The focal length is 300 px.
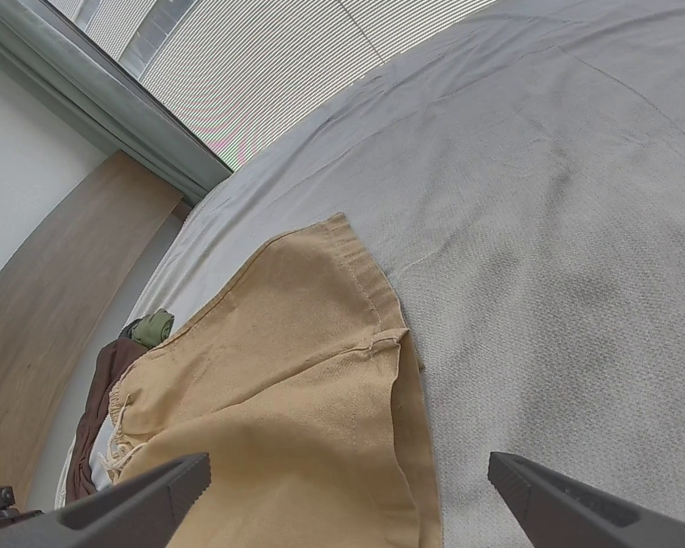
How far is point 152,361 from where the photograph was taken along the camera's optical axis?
414mm

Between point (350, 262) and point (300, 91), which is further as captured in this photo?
point (300, 91)

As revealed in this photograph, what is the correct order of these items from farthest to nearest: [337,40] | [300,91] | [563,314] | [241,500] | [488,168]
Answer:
[300,91], [337,40], [488,168], [241,500], [563,314]

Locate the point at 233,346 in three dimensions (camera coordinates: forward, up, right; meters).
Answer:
(0.328, -0.081, -0.126)

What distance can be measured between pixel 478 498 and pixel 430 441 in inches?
1.53

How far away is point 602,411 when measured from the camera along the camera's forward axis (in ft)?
0.308

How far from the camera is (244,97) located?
3.758 ft

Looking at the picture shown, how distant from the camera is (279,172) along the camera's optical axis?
0.672m

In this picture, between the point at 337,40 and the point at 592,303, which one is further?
the point at 337,40

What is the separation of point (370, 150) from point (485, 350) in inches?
14.12

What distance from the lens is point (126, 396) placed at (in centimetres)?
37.0

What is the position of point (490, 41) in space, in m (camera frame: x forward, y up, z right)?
(0.463, 0.451, 0.278)

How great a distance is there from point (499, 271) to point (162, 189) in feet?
4.942

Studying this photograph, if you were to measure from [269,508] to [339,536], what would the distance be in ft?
0.173

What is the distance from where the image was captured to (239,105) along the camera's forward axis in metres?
1.170

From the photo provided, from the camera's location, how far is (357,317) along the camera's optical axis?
22.8 centimetres

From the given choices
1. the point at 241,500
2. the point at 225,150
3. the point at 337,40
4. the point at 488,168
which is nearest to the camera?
the point at 241,500

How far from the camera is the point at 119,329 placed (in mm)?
916

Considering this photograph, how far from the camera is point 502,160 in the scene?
23.7cm

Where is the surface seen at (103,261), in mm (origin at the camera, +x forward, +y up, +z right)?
(961, 65, -902)

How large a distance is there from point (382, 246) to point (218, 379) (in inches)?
8.65

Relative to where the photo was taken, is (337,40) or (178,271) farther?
(337,40)

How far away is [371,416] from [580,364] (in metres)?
0.102
